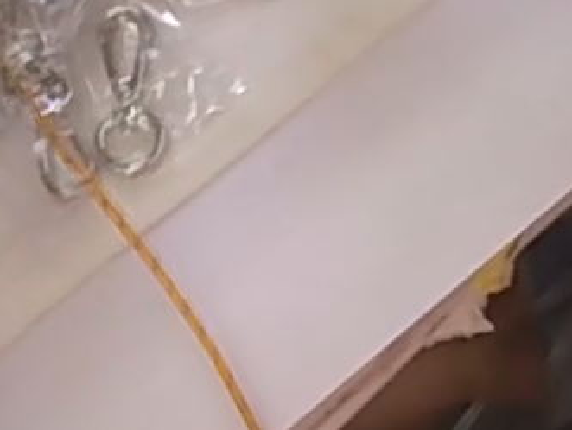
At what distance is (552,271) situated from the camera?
60.3cm

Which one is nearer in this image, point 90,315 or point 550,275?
point 90,315

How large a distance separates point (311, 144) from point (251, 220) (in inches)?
1.28

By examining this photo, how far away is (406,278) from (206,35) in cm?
10.6

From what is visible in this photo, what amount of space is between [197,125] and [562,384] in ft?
1.026

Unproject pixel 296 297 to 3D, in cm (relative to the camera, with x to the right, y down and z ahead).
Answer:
(0.4, 2.7, 34.7)

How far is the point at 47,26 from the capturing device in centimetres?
36.2

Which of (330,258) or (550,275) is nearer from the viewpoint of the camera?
(330,258)

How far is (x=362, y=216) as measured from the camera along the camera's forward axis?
1.155ft

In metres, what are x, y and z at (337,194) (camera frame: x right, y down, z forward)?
(0.017, -0.007, 0.352)

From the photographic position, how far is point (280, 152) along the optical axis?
0.353 m

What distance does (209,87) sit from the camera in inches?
13.87

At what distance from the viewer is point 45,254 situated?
351 millimetres

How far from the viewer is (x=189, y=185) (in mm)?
351

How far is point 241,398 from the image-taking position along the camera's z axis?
33.0 cm

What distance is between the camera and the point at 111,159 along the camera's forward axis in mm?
355

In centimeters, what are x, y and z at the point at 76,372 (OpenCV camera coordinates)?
(-6.7, 5.0, 34.8)

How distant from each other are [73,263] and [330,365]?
0.295ft

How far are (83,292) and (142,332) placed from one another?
0.92 inches

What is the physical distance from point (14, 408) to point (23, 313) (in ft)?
0.098

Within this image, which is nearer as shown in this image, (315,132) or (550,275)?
(315,132)
